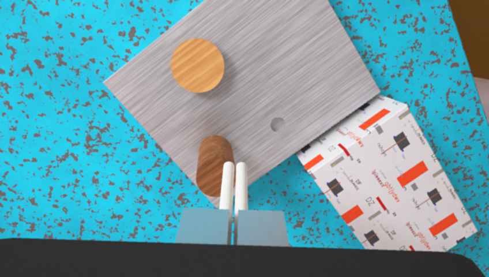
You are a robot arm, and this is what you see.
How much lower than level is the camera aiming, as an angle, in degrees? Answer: 71
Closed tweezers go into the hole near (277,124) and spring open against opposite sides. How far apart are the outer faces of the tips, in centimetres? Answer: 1.1
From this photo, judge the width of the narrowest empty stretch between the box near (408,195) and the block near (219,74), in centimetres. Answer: 0.5
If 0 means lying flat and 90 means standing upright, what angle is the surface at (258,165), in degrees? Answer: 0
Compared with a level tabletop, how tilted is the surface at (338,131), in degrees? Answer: 90
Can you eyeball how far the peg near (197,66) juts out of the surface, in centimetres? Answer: 0.7
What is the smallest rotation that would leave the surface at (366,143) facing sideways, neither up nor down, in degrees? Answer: 90
